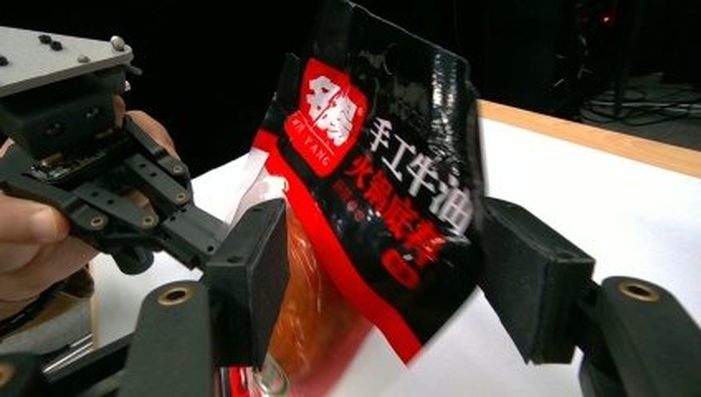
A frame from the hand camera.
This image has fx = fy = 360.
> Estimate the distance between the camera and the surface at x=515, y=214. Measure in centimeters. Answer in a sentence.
I'd say 8.7 centimeters.
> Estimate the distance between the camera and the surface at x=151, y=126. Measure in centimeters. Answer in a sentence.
I'd say 21.7 centimeters.
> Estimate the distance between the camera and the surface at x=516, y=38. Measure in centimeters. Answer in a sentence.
I'd say 143.8 centimeters.
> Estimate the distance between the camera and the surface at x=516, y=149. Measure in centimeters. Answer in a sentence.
I'd say 41.4 centimeters.
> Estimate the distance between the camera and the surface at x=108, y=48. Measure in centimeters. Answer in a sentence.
I'd say 16.9 centimeters.
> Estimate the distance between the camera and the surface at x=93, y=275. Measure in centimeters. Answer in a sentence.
I'd say 41.1 centimeters.
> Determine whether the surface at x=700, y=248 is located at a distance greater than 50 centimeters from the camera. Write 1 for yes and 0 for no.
0
